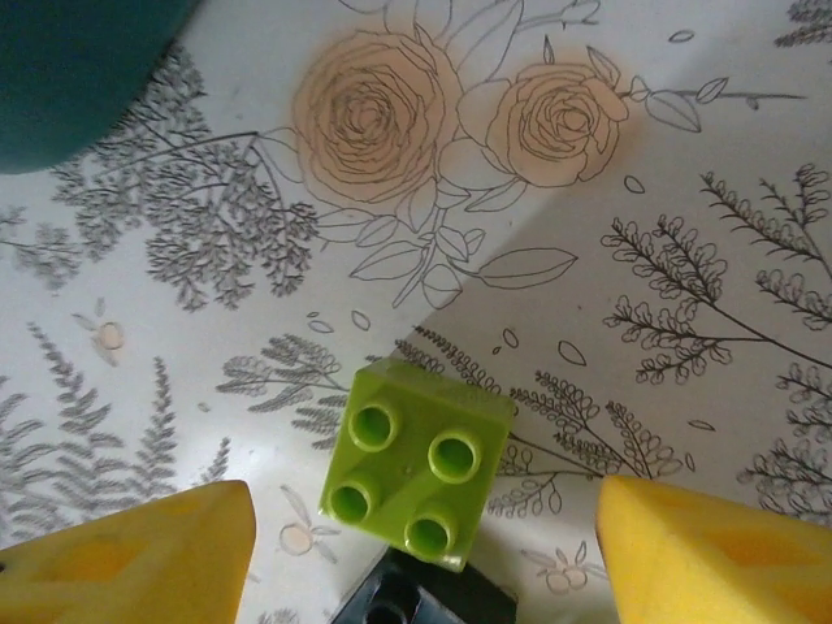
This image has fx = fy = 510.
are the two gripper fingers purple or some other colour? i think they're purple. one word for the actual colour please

yellow

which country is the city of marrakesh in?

marrakesh is in morocco.

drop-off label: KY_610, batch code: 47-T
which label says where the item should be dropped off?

the drop-off label is KY_610.

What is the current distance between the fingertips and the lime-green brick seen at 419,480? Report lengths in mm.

5 millimeters.

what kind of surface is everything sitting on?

it's a whitish surface printed with line drawings of flowers, leaves and sprigs.

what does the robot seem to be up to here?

it looks like the gripper is being lined up to grab a small toy block.

